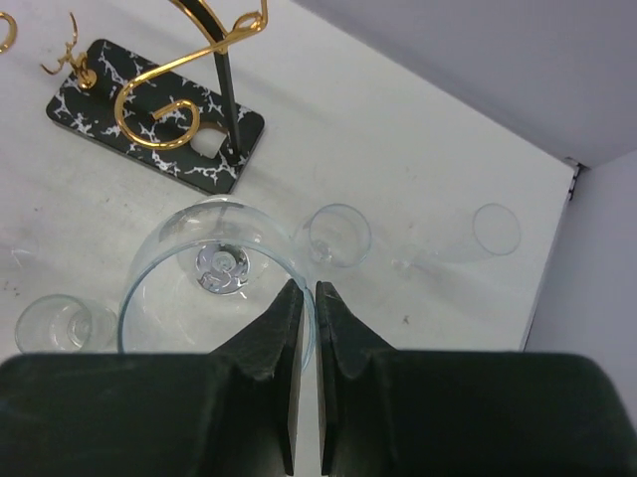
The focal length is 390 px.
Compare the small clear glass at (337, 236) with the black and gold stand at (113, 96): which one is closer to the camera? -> The small clear glass.
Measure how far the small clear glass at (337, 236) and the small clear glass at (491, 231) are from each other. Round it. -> It's about 0.16 metres.
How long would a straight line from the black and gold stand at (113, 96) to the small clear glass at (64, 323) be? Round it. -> That's roughly 0.31 metres.
